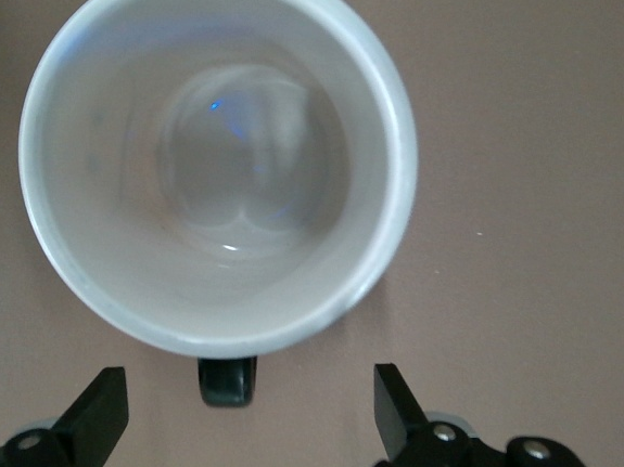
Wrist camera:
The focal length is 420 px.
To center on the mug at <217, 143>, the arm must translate left.
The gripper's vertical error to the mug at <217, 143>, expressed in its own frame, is 90 mm up.
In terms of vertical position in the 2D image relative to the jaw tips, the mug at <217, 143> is further up.
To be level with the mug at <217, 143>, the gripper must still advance 30 mm.
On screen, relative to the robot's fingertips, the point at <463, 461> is lower.
